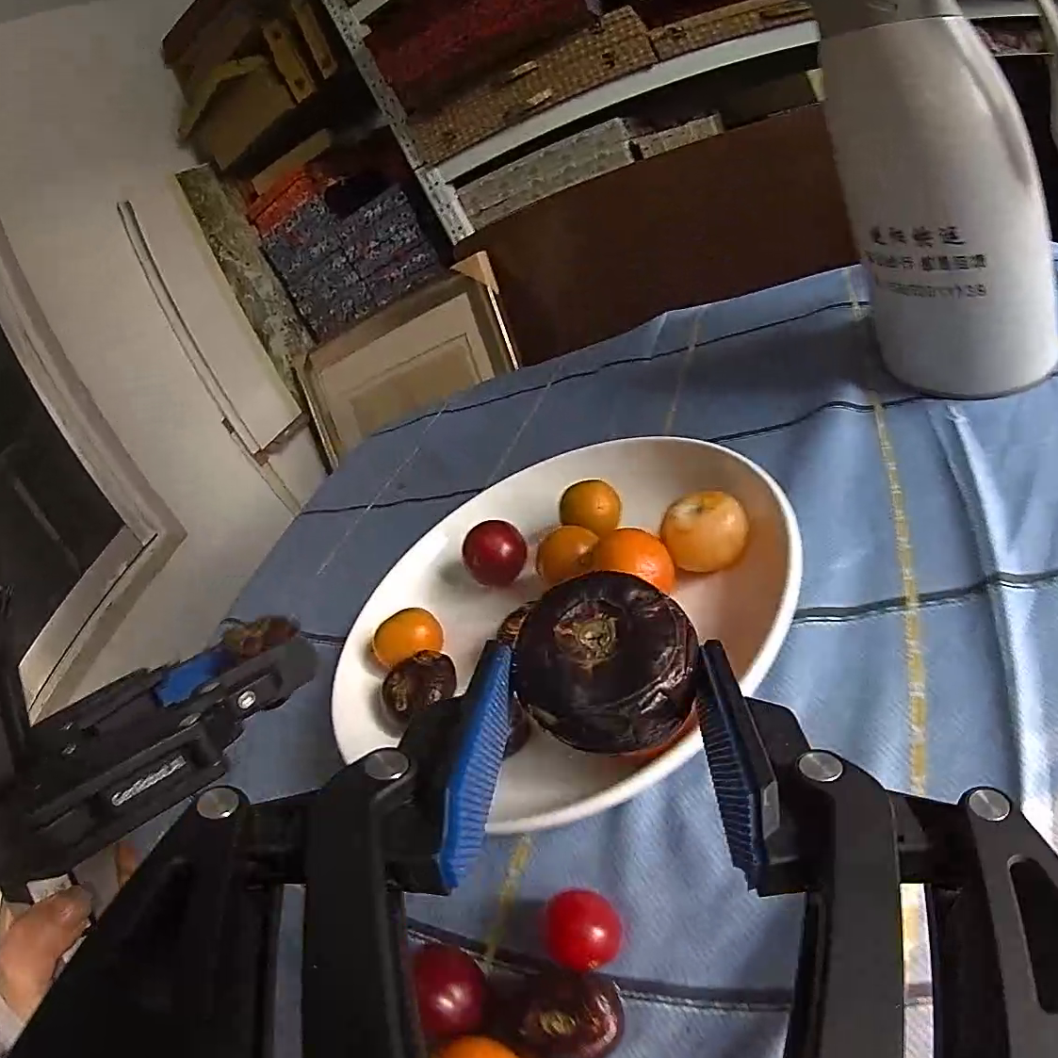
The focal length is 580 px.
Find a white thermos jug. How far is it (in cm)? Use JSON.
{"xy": [939, 180], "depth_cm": 24.0}
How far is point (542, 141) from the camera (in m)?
1.025
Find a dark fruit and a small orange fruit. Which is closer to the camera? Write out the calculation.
Dark fruit: pixel (604, 652), depth ≈ 12.2 cm
Small orange fruit: pixel (594, 508), depth ≈ 32.2 cm
Compare the depths: 12.2 < 32.2
Closer: dark fruit
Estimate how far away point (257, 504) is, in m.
1.317
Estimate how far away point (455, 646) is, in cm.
32.5
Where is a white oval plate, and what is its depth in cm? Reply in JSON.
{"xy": [552, 784], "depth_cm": 22.3}
